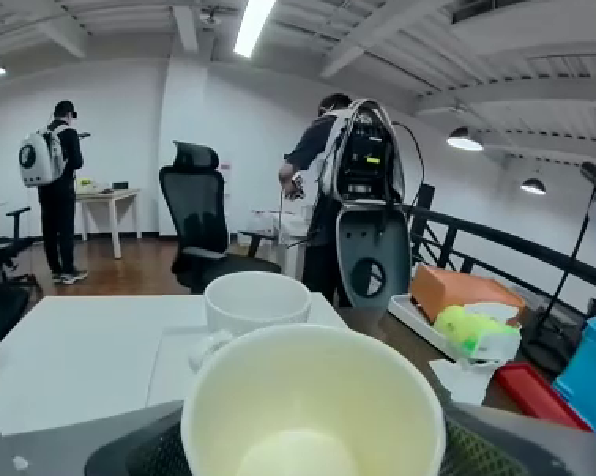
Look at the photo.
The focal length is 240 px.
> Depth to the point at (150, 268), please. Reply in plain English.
2.42 meters from the camera.
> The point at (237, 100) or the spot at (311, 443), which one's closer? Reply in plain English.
The closer one is the spot at (311, 443).
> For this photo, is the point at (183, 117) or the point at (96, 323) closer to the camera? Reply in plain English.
Looks like the point at (96, 323).
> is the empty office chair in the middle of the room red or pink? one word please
black
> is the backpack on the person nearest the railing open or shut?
hanging open
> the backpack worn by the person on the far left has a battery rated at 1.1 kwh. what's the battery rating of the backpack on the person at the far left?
its battery is rated at 1.1 kwh.
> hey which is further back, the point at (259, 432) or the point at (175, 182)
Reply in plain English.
The point at (175, 182) is the more distant one.
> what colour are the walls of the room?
white
